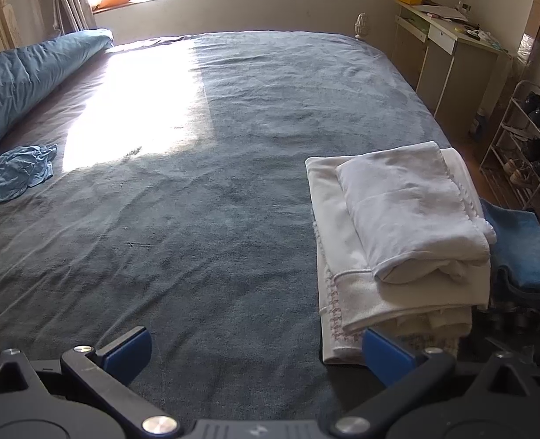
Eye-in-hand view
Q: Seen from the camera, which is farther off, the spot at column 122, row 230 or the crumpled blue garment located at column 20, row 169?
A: The crumpled blue garment located at column 20, row 169.
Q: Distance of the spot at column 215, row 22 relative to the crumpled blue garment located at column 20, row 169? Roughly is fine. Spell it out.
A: One hundred sixty centimetres.
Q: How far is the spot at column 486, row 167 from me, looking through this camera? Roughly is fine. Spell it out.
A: One hundred forty-two centimetres.
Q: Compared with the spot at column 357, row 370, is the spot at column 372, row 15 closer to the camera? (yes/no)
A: No.
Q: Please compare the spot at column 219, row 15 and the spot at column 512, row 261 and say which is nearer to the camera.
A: The spot at column 512, row 261.
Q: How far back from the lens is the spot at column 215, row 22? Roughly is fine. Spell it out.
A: One hundred eighty-three centimetres.
